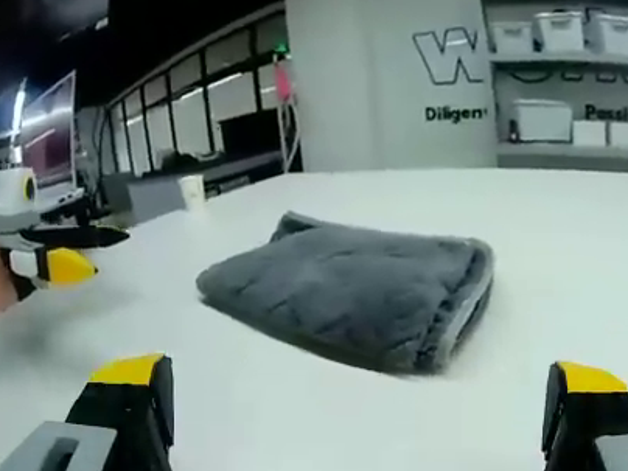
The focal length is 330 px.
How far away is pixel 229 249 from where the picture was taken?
0.501 metres

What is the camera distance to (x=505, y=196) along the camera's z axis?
542 millimetres

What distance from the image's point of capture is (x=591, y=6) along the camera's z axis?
1296 mm

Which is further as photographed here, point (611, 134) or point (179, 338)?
point (611, 134)

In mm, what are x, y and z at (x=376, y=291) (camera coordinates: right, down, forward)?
(45, 41, 233)

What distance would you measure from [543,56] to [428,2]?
1.215m

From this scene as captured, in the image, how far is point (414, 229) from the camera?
1.518 feet

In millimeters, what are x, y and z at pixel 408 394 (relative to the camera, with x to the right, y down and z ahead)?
(56, 100, 182)

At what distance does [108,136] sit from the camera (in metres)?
6.029

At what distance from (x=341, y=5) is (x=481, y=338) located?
9.491 feet

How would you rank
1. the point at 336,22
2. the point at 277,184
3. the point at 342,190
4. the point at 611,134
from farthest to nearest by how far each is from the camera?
the point at 336,22 > the point at 611,134 > the point at 277,184 > the point at 342,190

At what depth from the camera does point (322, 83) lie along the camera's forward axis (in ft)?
8.532

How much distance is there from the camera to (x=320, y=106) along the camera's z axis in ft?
8.800

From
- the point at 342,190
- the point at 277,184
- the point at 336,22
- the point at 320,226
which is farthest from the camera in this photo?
the point at 336,22

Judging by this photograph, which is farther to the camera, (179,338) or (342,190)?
(342,190)

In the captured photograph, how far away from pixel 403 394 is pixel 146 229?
2.344 ft

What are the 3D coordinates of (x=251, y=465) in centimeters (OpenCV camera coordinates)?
(-3.8, 12.7, 14.7)

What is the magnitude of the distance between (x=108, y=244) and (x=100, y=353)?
0.148 metres

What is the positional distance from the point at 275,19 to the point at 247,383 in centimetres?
407.8

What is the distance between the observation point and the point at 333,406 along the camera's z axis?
7.26 inches

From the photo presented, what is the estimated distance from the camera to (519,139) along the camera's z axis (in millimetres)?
1760

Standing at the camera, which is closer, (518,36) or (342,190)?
(342,190)

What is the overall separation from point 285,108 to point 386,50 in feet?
3.272
